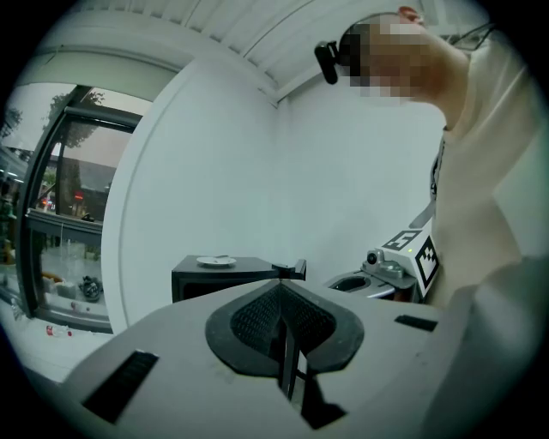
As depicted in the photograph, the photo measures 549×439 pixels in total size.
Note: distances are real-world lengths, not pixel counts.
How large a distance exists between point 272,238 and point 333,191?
21.34 inches

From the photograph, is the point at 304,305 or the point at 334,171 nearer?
the point at 304,305

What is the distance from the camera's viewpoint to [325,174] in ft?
2.610

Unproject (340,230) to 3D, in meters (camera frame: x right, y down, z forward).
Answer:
(0.368, 0.070, 0.687)

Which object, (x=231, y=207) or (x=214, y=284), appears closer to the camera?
(x=214, y=284)

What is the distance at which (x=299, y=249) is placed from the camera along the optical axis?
2.719ft

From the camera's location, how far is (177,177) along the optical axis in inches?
22.64

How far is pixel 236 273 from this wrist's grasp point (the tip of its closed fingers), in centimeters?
31.3

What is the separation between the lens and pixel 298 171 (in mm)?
932

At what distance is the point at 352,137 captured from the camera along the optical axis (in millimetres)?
700

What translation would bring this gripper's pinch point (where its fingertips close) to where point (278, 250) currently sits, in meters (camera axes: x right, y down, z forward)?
(0.008, 0.187, 0.816)

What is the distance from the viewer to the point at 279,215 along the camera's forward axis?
0.969m

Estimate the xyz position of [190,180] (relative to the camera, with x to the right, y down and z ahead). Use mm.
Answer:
(-470, -207, 625)

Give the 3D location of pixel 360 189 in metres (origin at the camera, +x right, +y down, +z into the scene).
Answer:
(0.478, -0.164, 0.647)

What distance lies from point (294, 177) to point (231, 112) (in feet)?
2.362

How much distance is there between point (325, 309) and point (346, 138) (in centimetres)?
99.4

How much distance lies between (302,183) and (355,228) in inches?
18.53

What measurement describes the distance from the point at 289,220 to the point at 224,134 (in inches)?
30.29

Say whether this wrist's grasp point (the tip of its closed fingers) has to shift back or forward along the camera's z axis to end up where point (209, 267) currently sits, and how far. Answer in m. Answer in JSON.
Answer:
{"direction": "forward", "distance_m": 0.272}

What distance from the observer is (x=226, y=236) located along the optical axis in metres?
0.757

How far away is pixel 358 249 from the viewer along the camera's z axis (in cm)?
60.7

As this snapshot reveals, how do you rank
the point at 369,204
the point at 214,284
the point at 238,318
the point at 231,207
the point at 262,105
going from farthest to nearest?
the point at 262,105 → the point at 231,207 → the point at 369,204 → the point at 214,284 → the point at 238,318

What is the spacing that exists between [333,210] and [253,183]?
58.3 cm

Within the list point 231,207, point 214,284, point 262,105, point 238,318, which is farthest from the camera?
point 262,105

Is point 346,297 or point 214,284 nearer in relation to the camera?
point 346,297

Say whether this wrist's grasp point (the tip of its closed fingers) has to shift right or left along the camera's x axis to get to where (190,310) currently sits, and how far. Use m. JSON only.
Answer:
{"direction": "left", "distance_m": 0.056}

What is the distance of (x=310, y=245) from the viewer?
31.08 inches
